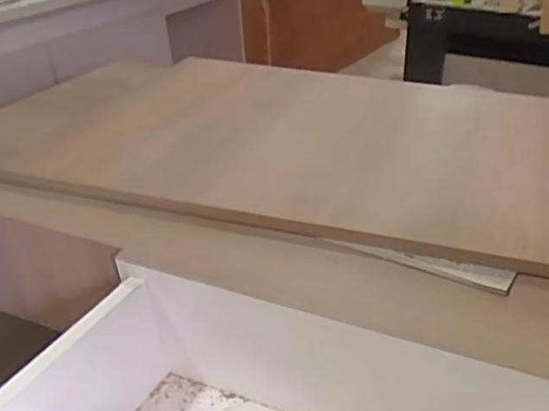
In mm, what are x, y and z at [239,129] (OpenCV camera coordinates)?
(-50, -117, 887)

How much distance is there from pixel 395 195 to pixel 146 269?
327 millimetres

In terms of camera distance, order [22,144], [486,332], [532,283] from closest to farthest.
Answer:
[486,332] → [532,283] → [22,144]

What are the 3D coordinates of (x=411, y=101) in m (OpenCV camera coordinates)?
(0.253, -0.187, 0.979)

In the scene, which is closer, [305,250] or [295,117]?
[305,250]

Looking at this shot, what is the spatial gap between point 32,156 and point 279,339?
0.468 m

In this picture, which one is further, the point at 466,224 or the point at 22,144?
the point at 22,144

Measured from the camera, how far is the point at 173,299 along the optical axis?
2.154 ft

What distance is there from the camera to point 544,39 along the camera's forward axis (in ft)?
7.432

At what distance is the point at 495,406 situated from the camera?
0.498 meters

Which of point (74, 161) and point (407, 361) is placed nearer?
point (407, 361)

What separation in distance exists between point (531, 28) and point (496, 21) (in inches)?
6.12

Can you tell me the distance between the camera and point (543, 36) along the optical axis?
226.1 centimetres

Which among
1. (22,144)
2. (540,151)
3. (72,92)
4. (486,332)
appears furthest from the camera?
(72,92)

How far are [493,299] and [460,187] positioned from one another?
210 mm

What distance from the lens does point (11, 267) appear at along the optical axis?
80.9 centimetres

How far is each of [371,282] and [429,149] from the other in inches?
12.44

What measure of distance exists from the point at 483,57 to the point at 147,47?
5.124 feet

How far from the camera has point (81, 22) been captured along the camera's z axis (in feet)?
4.121

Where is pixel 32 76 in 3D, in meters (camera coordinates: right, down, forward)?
(-0.482, -0.254, 1.219)

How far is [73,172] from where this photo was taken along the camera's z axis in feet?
2.603

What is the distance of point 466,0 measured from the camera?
2.343m

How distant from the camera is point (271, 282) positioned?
23.60 inches
